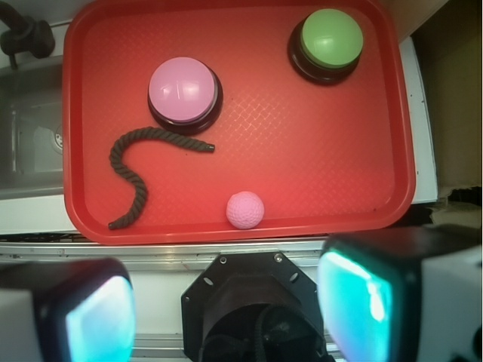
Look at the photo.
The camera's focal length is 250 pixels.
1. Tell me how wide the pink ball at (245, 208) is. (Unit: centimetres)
about 4.2 cm
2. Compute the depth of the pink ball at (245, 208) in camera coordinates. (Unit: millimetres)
about 268 mm
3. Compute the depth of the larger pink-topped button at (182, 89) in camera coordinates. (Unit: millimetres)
about 261 mm
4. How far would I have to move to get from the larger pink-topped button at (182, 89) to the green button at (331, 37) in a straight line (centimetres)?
about 17.8 cm
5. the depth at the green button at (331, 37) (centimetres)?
about 27.0 cm
